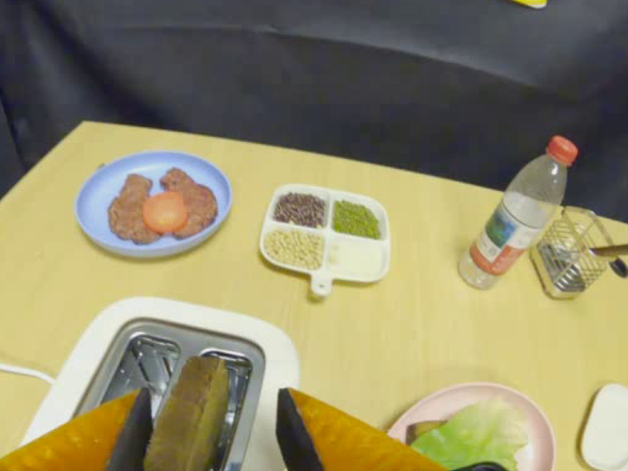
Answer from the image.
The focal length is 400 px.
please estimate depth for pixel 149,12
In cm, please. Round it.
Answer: 55 centimetres.
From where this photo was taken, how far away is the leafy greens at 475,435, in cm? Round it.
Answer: 31 centimetres.
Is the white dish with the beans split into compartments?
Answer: Yes, the white dish is divided into compartments.
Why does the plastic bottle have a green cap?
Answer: The cap on the plastic bottle is actually red, not green.
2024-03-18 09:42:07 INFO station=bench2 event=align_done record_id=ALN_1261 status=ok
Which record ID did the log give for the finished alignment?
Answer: The log gave the record ID ALN_1261.
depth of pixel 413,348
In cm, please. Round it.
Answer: 41 centimetres.
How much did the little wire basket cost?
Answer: I can't tell what the wire basket cost from a photo.
